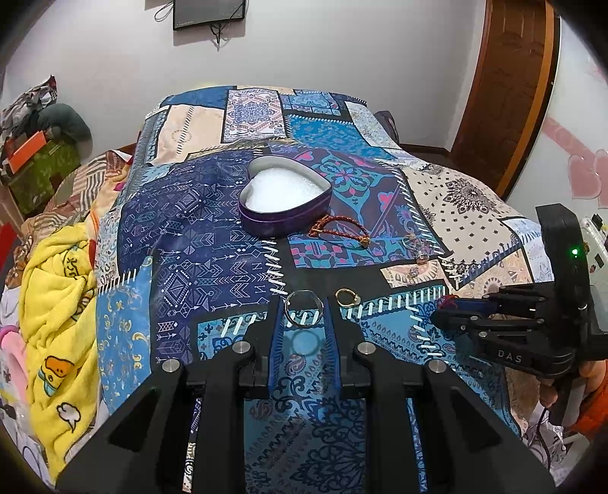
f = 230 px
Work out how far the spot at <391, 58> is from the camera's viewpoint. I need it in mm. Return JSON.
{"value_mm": 1167}
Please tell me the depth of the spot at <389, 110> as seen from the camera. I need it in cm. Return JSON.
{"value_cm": 150.3}
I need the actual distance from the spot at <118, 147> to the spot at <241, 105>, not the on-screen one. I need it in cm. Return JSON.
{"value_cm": 117.3}
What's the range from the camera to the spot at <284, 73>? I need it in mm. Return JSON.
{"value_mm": 1147}
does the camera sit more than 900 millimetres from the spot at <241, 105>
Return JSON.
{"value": false}
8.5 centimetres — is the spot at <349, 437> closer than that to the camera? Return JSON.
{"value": false}
